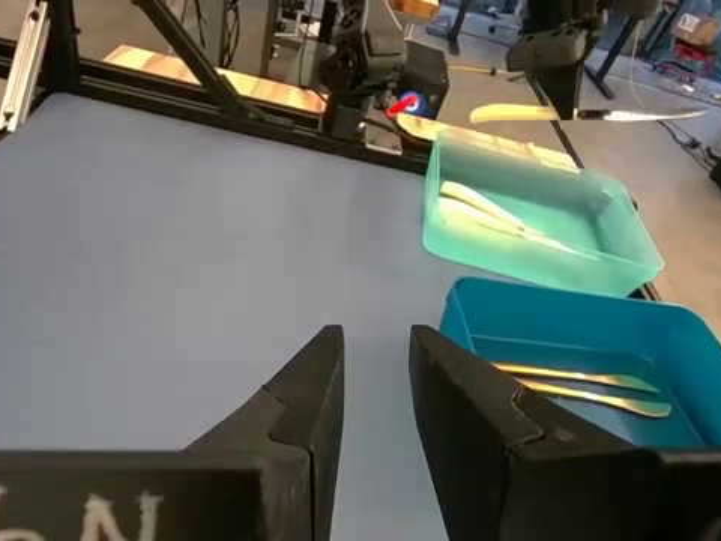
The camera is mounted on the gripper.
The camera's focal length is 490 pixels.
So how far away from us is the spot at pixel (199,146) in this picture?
58.1 centimetres.

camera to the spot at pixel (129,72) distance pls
63.0 centimetres.

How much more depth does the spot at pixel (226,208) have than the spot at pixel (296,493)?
46.4 centimetres.

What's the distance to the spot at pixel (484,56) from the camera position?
415.6 centimetres.

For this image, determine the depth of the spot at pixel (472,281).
42.3 centimetres.

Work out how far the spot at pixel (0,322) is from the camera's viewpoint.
34.6 centimetres.

